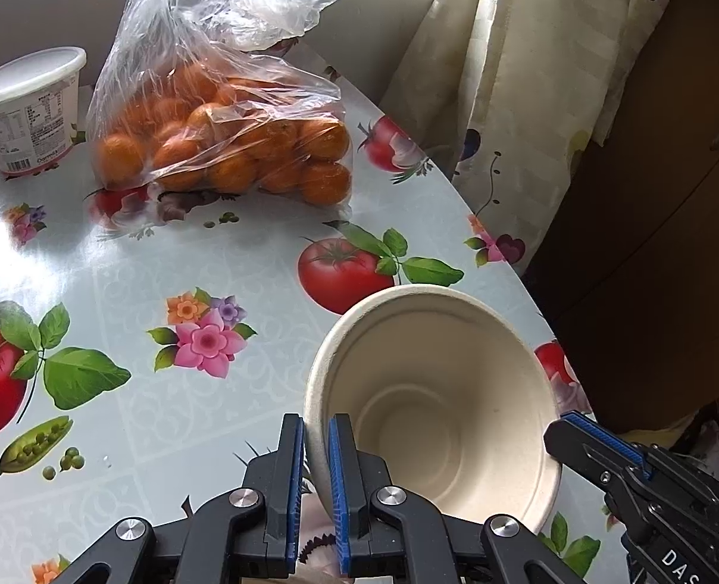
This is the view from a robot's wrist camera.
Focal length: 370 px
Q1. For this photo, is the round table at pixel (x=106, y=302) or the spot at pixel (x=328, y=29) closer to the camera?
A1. The round table at pixel (x=106, y=302).

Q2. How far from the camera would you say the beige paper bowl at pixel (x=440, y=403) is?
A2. 18.9 centimetres.

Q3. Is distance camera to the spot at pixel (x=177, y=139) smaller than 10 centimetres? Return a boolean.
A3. False

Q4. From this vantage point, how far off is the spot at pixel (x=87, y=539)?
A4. 10.4 centimetres.

